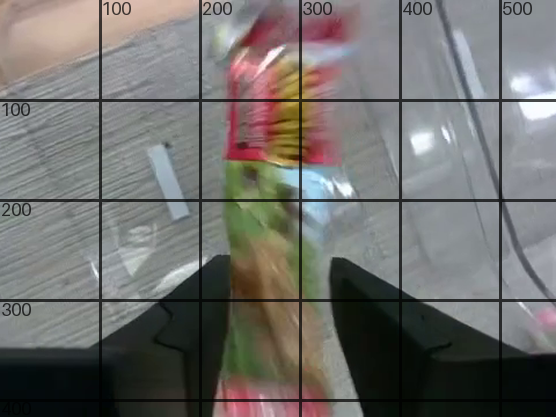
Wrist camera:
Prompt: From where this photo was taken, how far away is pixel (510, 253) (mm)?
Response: 241 mm.

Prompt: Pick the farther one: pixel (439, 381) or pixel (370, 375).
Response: Pixel (370, 375).

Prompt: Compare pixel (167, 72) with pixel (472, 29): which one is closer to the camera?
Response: Pixel (167, 72).

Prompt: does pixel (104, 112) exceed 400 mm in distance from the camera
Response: No.

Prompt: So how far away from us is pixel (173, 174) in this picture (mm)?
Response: 193 mm.

